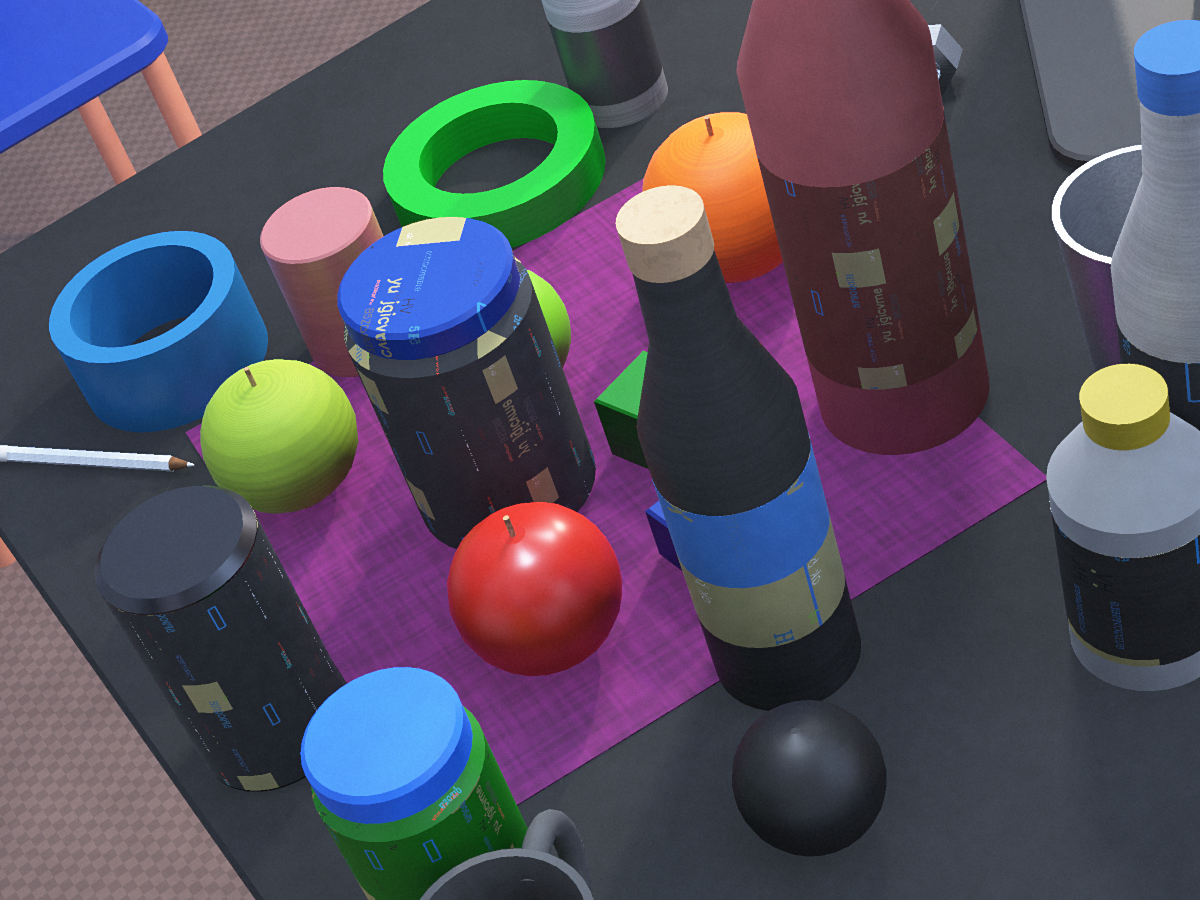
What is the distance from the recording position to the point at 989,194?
1.04 meters

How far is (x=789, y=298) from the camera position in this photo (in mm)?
1024

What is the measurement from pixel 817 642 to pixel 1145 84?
0.25 metres

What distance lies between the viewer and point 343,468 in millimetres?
982

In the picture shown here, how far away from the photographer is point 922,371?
0.90 m

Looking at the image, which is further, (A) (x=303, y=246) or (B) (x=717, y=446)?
(A) (x=303, y=246)

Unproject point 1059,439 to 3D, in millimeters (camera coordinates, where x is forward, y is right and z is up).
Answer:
(918, 196, 4)

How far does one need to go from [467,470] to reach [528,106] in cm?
31.1

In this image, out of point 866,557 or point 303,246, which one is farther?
point 303,246

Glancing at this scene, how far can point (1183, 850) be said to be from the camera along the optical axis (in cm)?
76.4

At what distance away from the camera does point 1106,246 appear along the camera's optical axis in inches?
35.15

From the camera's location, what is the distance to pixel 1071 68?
1.08 m

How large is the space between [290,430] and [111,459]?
0.459 ft

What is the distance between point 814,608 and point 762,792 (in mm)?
82

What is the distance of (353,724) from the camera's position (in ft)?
2.40

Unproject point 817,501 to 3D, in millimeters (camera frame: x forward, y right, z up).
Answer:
(795, 80, -19)

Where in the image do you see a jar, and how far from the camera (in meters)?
(463, 374), 0.872 meters

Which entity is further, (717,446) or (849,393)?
(849,393)
